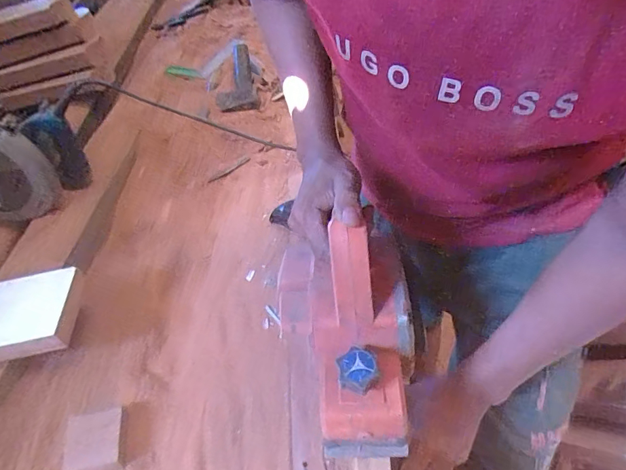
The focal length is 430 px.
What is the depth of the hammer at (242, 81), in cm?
118.5
